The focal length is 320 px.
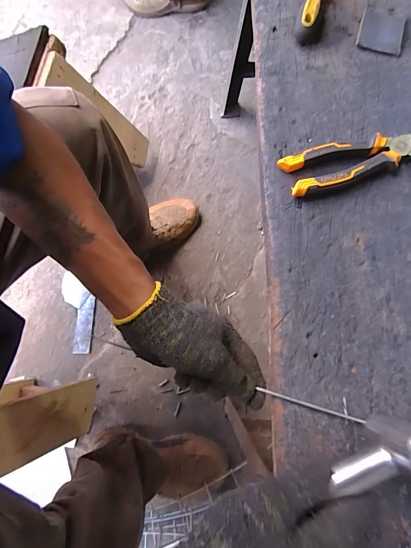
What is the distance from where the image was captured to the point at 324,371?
1.105 ft

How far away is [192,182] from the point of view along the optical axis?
0.825m

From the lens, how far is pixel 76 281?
31.69 inches

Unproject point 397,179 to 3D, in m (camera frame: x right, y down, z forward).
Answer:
(0.233, -0.116, 0.357)

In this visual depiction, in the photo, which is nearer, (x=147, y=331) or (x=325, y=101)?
(x=147, y=331)

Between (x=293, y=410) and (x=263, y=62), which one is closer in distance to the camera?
(x=293, y=410)

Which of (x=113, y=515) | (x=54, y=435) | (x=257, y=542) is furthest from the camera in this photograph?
(x=54, y=435)

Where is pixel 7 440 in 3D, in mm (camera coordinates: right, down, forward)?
(-303, 253, 541)

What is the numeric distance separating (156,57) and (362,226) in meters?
0.862

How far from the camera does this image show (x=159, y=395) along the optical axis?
74.5cm

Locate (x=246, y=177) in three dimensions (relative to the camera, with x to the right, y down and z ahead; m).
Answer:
(0.110, -0.256, 0.804)

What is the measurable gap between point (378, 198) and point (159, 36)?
901 mm

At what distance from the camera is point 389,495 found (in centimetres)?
31.1

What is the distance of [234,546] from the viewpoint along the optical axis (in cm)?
21.5

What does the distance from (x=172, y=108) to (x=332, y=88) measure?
22.72 inches

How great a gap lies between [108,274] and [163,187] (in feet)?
1.920

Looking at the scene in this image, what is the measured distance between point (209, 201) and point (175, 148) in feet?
0.575

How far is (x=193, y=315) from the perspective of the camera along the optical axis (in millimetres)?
308

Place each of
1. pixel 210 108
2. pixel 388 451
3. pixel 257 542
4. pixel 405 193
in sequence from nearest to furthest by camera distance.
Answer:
pixel 257 542 → pixel 388 451 → pixel 405 193 → pixel 210 108

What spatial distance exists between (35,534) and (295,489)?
10.50 inches

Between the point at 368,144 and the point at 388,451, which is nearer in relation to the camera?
the point at 388,451

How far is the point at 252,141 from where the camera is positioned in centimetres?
80.8

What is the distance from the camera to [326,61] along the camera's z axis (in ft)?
1.279
